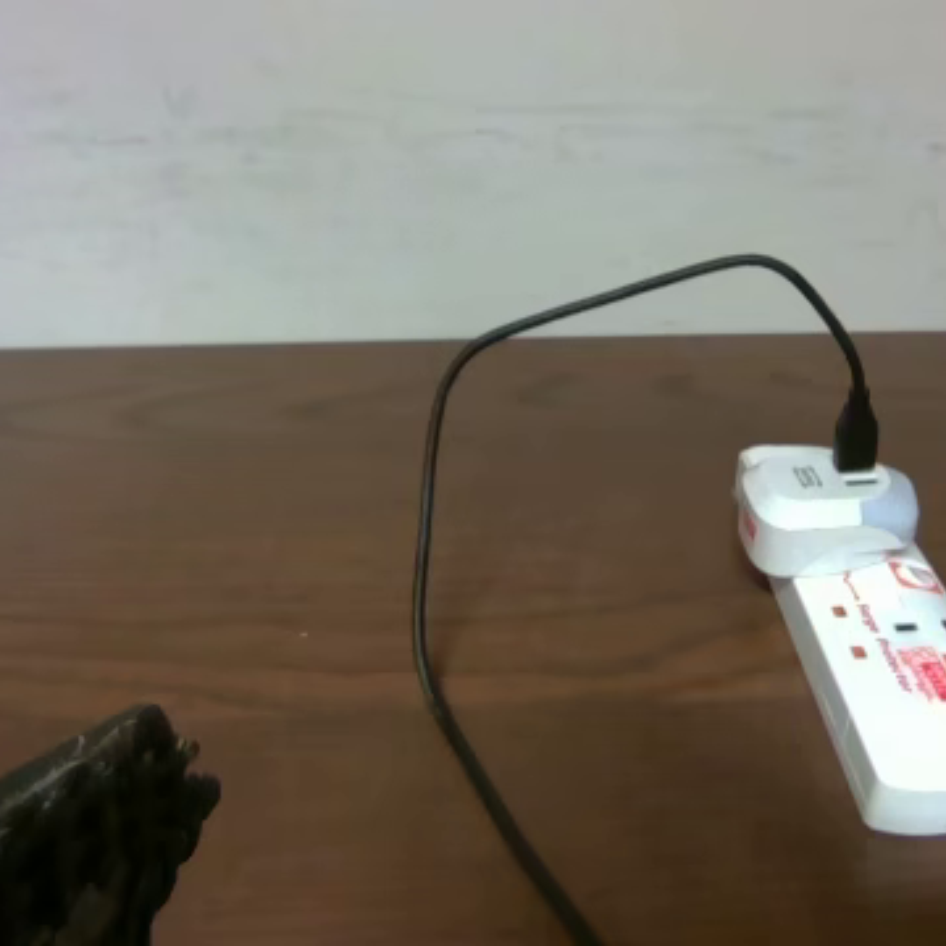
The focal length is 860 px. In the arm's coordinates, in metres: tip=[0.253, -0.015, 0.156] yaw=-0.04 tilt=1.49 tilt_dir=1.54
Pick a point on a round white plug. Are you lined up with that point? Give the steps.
Round white plug: at (826, 500)
Going straight down, the gripper lands: below the picture
Offset right in the picture ≈ 0.088 m
Offset up in the picture ≈ 0.226 m
Picture right, in the arm's axes = (cos(yaw), sin(yaw)) = (cos(-0.04), sin(-0.04)) = (0.999, -0.040)
Picture up, in the arm's axes = (-sin(yaw), cos(yaw)) = (0.040, 0.999)
Move = offset right × picture right + offset up × picture up = 0.088 × (0.999, -0.040) + 0.226 × (0.040, 0.999) = (0.097, 0.222) m
Goal = tip + move = (0.253, -0.015) + (0.097, 0.222) = (0.350, 0.207) m
Distance to move = √(0.097² + 0.222²) = 0.242 m
Lined up (within 0.02 m)? 0.242 ≥ 0.02, so no
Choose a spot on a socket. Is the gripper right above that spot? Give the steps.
Socket: at (892, 668)
Going straight down, the gripper lands: below the picture
Offset right in the picture ≈ 0.100 m
Offset up in the picture ≈ 0.161 m
Picture right, in the arm's axes = (cos(yaw), sin(yaw)) = (cos(-0.04), sin(-0.04)) = (0.999, -0.040)
Picture up, in the arm's axes = (-sin(yaw), cos(yaw)) = (0.040, 0.999)
Move = offset right × picture right + offset up × picture up = 0.100 × (0.999, -0.040) + 0.161 × (0.040, 0.999) = (0.106, 0.157) m
Goal = tip + move = (0.253, -0.015) + (0.106, 0.157) = (0.359, 0.142) m
Distance to move = √(0.106² + 0.157²) = 0.189 m
Lined up (within 0.02 m)? 0.189 ≥ 0.02, so no
